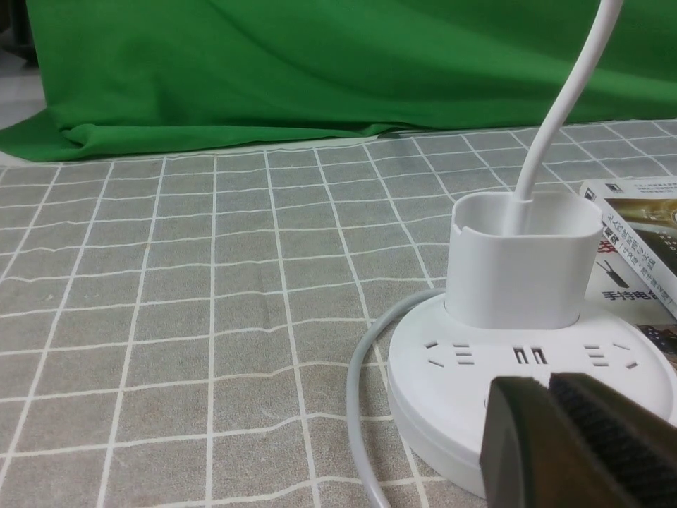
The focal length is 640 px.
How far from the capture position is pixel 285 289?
1.405ft

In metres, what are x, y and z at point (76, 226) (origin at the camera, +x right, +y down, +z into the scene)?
(-0.218, -0.023, 0.520)

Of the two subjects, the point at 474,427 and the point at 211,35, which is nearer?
the point at 474,427

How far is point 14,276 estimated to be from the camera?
17.77 inches

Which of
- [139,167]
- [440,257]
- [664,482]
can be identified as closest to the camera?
[664,482]

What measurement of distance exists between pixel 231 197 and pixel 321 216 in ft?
0.294

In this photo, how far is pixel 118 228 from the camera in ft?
1.684

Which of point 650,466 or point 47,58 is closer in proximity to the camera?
point 650,466

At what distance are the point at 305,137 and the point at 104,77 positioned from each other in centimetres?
21.3

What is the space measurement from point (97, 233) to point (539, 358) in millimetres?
357

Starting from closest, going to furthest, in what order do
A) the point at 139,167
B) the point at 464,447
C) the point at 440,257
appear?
the point at 464,447 → the point at 440,257 → the point at 139,167

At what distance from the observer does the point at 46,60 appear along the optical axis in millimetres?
624

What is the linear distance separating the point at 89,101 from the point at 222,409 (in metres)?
0.441

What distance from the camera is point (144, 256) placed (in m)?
0.474

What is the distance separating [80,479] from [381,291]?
21.3 cm

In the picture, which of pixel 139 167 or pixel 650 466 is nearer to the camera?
pixel 650 466

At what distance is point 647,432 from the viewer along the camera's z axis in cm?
9.2

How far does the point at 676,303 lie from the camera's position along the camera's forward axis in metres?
0.359

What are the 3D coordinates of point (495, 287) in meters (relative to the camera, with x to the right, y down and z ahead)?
(0.077, 0.017, 0.319)

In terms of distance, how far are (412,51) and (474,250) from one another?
386 millimetres

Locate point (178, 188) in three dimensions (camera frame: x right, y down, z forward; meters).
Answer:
(-0.147, -0.060, 0.577)

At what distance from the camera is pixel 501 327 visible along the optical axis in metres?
0.332

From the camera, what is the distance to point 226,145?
2.176 feet
